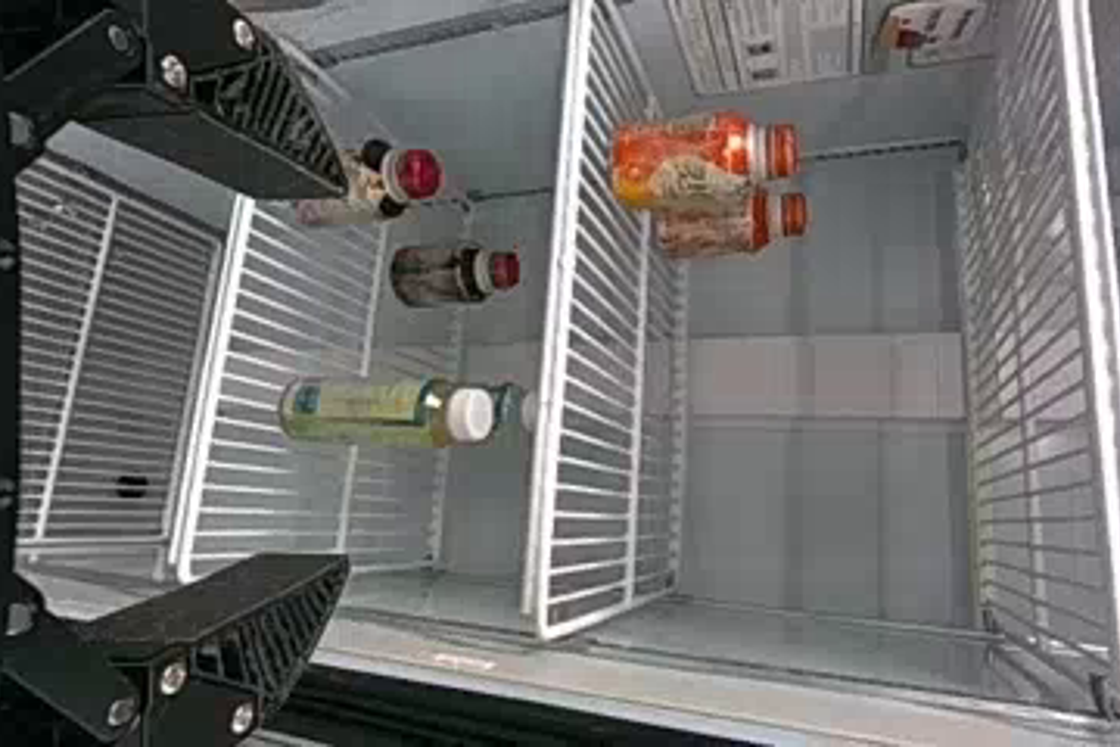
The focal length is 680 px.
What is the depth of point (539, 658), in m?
0.357
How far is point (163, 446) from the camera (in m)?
0.971
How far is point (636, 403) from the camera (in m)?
0.559
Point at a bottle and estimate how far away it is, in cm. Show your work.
Pixel: (421, 412)
Endpoints: (386, 443), (388, 387)
Apparent size = sqrt((388 - 386)^2 + (443 - 387)^2) = 56 px
Physical size ≈ 4.5 cm
Depth = focal length * physical size / apparent size = 680 * 4.5 / 56 = 54.6 cm
